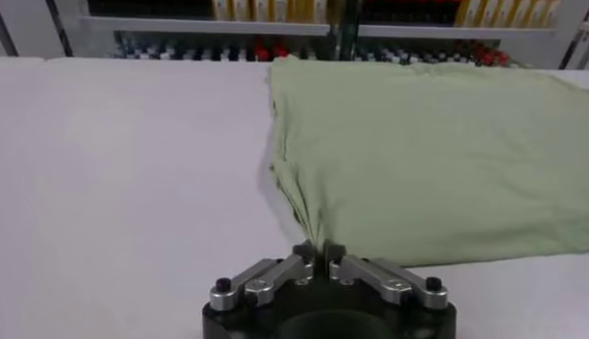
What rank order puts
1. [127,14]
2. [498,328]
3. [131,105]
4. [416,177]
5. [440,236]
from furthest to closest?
[127,14] → [131,105] → [416,177] → [440,236] → [498,328]

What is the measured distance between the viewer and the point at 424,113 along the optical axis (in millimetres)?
440

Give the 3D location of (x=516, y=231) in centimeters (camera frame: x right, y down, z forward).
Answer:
(19.2, 5.4, 26.7)

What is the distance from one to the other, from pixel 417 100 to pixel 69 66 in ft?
1.805

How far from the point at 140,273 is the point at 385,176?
0.233 meters

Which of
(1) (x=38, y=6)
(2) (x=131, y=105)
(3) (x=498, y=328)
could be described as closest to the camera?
(3) (x=498, y=328)

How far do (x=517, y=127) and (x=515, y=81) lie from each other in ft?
0.621

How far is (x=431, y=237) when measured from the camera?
25.7 cm

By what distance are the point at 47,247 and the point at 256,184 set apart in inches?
6.79

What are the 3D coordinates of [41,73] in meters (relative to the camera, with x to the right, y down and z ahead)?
(-0.386, -0.146, 0.485)

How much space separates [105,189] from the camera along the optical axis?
29.7 centimetres

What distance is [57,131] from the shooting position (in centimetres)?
36.8

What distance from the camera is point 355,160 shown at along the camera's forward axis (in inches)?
13.31

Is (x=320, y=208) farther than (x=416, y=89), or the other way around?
(x=416, y=89)

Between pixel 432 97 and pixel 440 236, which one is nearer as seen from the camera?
pixel 440 236

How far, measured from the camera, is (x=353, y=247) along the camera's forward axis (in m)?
0.264

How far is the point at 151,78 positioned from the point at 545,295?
53.8cm

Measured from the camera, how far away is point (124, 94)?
1.461 feet

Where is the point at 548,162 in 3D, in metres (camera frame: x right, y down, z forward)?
(0.295, -0.008, 0.358)

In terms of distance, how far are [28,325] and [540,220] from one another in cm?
39.7

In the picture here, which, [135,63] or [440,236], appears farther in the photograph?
[135,63]

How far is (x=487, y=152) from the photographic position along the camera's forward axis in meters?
0.369

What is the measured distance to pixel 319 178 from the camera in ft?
1.010
